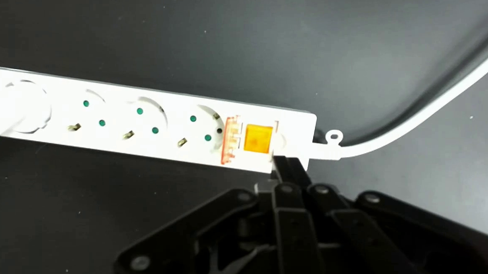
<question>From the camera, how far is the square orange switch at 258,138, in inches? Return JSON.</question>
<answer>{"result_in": 9.1}</answer>
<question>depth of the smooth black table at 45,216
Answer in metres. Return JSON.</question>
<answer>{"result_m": 0.282}</answer>
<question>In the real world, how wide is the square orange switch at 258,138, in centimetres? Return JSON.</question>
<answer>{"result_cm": 1.9}</answer>
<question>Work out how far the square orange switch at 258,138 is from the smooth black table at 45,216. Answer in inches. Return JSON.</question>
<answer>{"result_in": 8.2}</answer>
